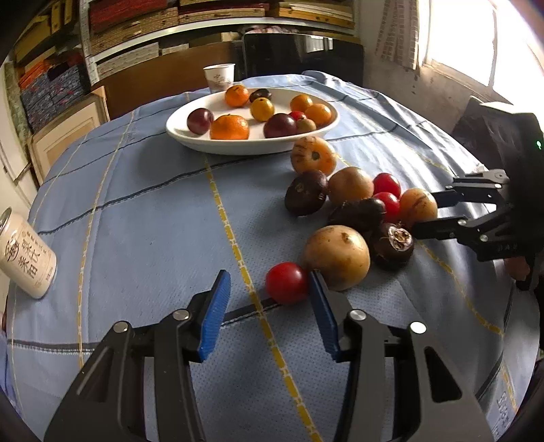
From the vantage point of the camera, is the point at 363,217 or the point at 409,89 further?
the point at 409,89

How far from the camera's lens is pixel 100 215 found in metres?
0.19

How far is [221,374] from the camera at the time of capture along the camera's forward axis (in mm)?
100

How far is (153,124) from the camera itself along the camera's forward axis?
0.35m

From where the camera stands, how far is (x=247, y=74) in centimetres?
103.9

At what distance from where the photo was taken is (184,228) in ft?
0.57

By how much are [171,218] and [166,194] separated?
0.131 ft

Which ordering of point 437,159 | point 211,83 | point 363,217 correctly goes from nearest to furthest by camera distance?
point 363,217
point 437,159
point 211,83

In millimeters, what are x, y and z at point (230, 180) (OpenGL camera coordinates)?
(-41, 46, -214)

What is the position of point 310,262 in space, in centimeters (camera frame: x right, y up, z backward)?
(2.6, -2.4, -12.7)

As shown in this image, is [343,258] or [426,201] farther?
[426,201]

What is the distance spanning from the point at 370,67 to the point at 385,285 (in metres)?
1.82

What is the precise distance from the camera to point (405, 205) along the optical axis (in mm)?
158

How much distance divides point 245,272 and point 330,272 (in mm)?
61

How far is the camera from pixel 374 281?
138 millimetres

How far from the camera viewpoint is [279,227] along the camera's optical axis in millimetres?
173

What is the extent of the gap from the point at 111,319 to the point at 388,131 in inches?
18.50

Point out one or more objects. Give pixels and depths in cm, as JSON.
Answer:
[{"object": "blue checked cloth", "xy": [143, 218], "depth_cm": 18.3}, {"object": "small red tomato", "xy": [286, 283], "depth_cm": 11.7}, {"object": "white oval plate", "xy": [238, 147], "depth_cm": 20.2}]
